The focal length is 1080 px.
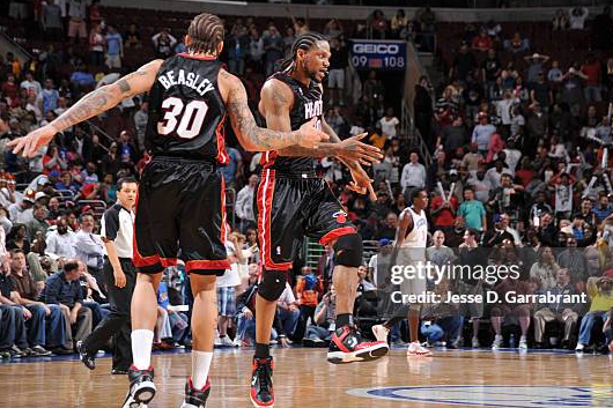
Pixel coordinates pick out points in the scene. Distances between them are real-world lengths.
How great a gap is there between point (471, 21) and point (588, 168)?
30.7ft

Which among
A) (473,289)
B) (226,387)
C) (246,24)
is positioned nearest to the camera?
(226,387)

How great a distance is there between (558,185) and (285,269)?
44.7 feet

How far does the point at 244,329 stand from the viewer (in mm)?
15959

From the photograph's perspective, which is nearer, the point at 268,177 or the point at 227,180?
the point at 268,177

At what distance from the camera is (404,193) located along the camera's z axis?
1982 cm

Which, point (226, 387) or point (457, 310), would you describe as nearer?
point (226, 387)

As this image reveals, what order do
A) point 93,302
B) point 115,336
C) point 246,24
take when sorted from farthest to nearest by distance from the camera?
1. point 246,24
2. point 93,302
3. point 115,336

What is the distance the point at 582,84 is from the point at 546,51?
103 inches

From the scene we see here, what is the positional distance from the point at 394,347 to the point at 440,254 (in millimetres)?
1548

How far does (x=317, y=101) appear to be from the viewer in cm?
758

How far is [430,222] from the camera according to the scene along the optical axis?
63.0ft

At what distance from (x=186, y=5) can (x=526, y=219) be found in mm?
12327

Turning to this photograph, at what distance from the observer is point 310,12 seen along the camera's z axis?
28781 millimetres

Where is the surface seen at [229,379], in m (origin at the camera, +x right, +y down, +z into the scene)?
(-0.69, 1.59, 9.75)

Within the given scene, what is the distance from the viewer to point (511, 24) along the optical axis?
2837 centimetres

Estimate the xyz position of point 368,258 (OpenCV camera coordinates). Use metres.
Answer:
(1.05, 0.92, 18.35)

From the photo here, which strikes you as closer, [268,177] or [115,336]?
[268,177]

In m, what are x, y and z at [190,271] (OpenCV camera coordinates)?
(-0.68, 0.39, 6.34)

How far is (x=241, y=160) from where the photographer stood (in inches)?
850

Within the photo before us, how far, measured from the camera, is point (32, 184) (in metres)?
17.3

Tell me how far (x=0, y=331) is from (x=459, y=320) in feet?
23.2

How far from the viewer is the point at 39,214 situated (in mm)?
15697
